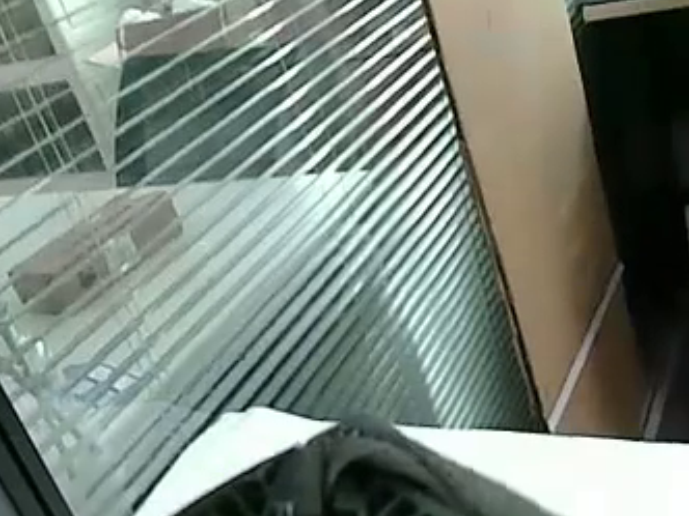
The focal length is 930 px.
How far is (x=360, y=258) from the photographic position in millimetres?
1129

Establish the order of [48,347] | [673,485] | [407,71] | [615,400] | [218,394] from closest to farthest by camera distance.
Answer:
[673,485]
[48,347]
[218,394]
[407,71]
[615,400]

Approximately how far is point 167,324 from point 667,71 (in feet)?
5.013

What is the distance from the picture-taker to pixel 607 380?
5.915ft

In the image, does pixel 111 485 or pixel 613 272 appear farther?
pixel 613 272

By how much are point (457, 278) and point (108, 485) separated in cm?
72.4

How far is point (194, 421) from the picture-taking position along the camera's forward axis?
84.6 cm

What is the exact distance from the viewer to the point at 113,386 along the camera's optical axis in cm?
76.7

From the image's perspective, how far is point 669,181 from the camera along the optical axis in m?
2.124

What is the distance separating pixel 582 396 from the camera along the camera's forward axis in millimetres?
1692

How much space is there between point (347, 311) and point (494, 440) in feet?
1.416

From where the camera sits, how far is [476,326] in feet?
4.651

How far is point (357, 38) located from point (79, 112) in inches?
18.49

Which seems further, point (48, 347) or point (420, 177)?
point (420, 177)

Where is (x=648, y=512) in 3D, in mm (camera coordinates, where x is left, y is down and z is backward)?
(-192, 161, -579)

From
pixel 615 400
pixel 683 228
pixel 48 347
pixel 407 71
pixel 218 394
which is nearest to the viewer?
pixel 48 347

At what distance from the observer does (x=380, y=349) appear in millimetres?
1157

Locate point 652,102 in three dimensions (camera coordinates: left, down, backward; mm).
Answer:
(-671, -338, -2056)

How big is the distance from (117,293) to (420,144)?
0.598 m

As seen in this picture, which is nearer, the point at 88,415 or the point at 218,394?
the point at 88,415

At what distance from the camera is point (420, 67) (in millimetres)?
1279

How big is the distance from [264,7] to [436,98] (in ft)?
1.294

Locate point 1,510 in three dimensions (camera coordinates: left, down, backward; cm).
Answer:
(24.1, 17.8, -65.6)
